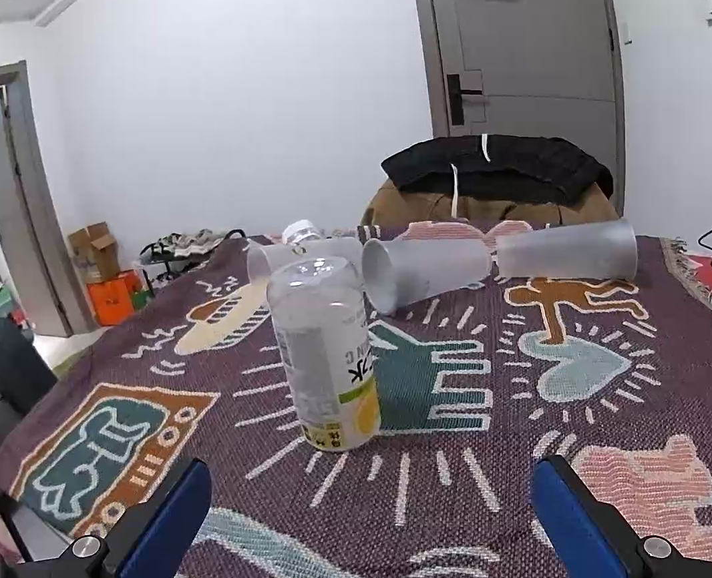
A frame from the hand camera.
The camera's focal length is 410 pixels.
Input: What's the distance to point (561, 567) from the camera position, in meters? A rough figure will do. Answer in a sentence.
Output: The depth of point (561, 567) is 0.16 meters.
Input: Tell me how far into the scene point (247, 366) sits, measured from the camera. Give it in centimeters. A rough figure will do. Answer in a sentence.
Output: From where the picture was taken, point (247, 366) is about 41 centimeters away.
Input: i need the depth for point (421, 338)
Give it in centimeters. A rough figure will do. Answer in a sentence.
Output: Point (421, 338) lies at roughly 41 centimeters from the camera.
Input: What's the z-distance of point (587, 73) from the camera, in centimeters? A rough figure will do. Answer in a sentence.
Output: The distance between the lens and point (587, 73) is 142 centimeters.
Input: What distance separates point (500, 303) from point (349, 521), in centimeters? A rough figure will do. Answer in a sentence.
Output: From point (500, 303) to point (349, 521) it is 31 centimeters.
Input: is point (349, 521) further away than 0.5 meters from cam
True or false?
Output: false
